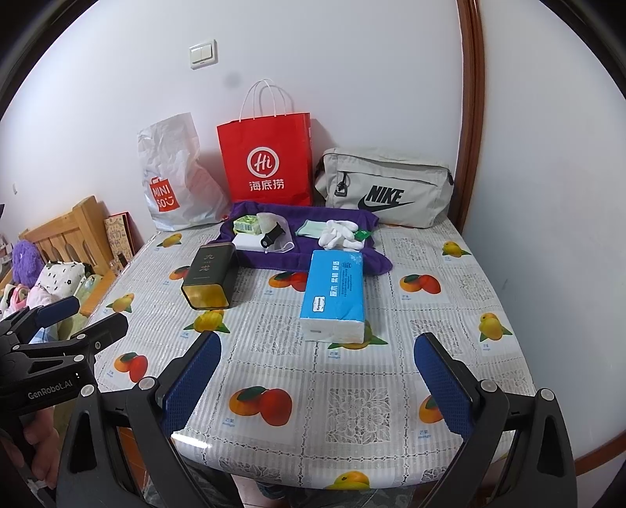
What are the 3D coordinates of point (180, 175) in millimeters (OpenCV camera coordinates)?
(-345, -227, 504)

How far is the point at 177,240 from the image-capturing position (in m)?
0.589

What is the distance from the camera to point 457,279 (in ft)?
1.442

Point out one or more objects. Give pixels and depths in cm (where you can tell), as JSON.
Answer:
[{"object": "blue tissue pack", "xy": [334, 292], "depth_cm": 34.4}, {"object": "purple towel", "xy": [306, 257]}, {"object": "face mask", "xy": [311, 229], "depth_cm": 57.2}, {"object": "green wipes pack", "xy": [247, 225], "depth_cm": 51.5}, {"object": "dark tea tin", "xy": [212, 277], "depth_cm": 37.5}]

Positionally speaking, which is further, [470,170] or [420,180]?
[470,170]

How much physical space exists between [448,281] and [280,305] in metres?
0.331

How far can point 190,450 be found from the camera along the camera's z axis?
0.673ft

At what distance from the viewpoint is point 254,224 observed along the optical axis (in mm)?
512

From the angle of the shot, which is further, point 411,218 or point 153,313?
point 411,218

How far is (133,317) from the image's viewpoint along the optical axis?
37.4cm

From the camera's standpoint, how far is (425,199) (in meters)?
0.557

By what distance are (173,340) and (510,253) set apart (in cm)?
79.0

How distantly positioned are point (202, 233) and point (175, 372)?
24.14 inches

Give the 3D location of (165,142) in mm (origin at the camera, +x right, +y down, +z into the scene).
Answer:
(-374, -303, 447)

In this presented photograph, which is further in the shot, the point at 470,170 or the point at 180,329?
the point at 470,170

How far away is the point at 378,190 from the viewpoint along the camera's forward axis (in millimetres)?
562

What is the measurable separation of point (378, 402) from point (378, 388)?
0.022 metres

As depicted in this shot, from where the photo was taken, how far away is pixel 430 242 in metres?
0.544
